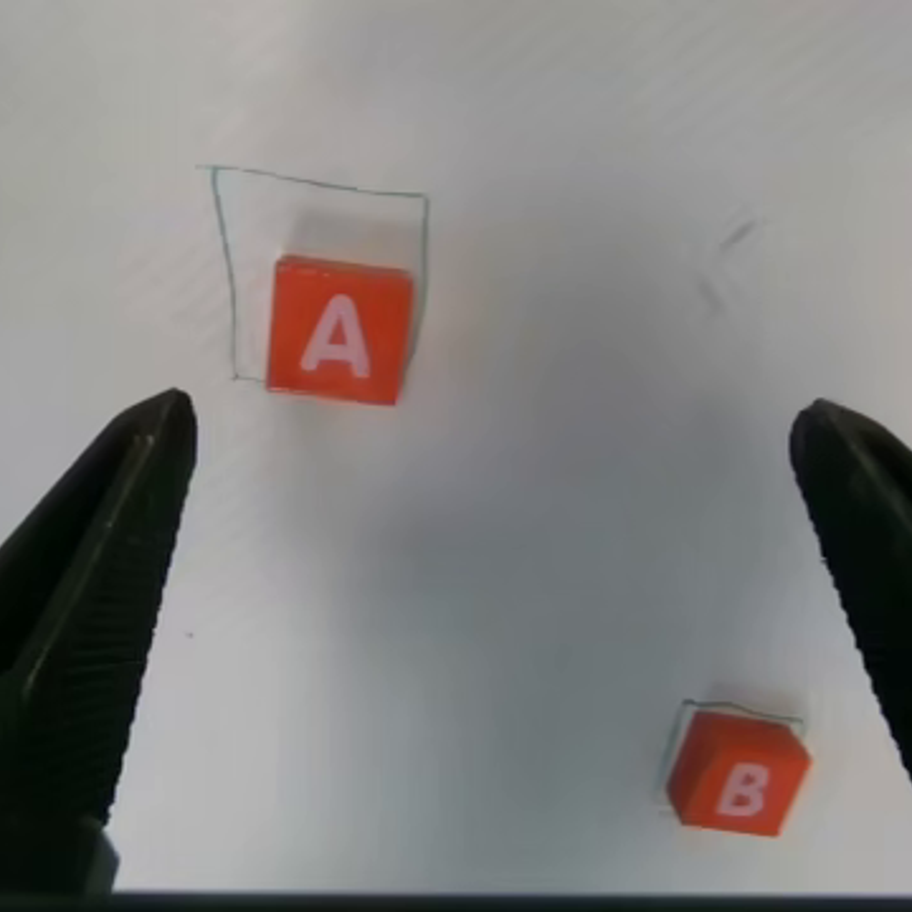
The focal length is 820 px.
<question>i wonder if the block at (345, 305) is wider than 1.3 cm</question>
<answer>Yes</answer>
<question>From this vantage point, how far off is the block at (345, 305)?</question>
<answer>About 179 mm</answer>
